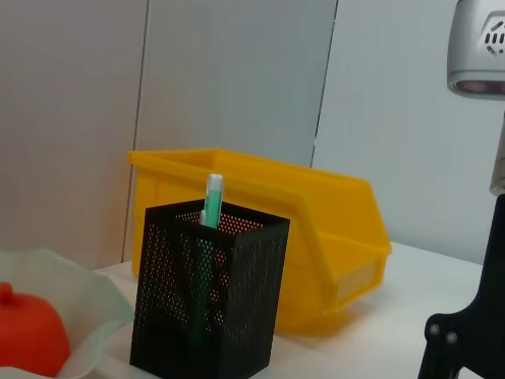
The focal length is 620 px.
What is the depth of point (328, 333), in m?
0.528
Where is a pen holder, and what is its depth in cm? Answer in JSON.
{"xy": [209, 309], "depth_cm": 38.6}
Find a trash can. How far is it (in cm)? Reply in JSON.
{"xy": [299, 242], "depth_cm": 48.9}
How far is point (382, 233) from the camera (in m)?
0.585
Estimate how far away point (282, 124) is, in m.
0.858
